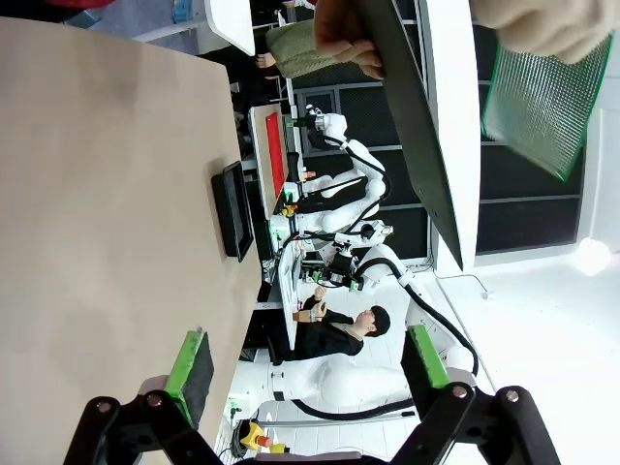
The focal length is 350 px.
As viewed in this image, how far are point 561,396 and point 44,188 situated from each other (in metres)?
4.01

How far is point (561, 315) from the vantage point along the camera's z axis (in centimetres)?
364.2

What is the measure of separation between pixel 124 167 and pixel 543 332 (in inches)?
178.19

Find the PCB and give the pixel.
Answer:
(543,107)

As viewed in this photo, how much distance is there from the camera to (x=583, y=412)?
7.771 feet

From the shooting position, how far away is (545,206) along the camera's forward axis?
15.505 ft

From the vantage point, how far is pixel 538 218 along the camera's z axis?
4806 mm

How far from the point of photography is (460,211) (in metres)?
4.60

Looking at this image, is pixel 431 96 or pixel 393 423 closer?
pixel 393 423

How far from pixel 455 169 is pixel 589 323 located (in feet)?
9.07

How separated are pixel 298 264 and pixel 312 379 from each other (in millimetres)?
1742

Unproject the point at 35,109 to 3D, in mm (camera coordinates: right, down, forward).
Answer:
(-211, -98, 198)

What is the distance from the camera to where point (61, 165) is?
0.773 feet

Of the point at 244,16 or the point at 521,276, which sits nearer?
the point at 244,16

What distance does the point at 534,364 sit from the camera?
3.10 m

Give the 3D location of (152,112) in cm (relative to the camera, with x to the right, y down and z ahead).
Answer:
(-20.3, -16.1, 40.4)

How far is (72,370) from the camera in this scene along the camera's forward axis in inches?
8.74

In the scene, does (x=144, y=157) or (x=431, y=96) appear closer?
(x=144, y=157)
